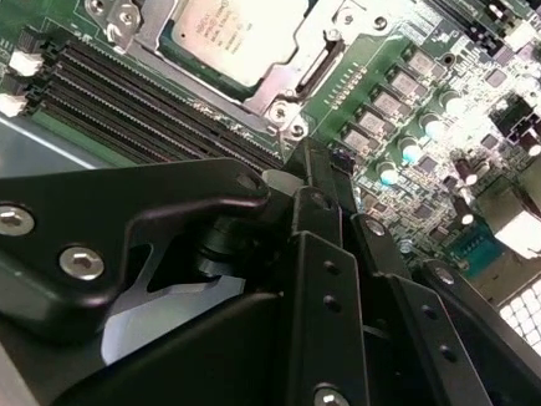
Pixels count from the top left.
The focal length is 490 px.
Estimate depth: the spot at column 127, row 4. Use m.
0.183 metres
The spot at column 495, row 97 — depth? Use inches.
8.0 inches
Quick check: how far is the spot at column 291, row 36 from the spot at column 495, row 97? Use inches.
3.5 inches
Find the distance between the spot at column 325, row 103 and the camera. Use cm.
20.8 centimetres
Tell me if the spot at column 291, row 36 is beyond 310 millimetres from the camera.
No
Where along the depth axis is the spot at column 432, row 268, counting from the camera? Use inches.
4.7 inches
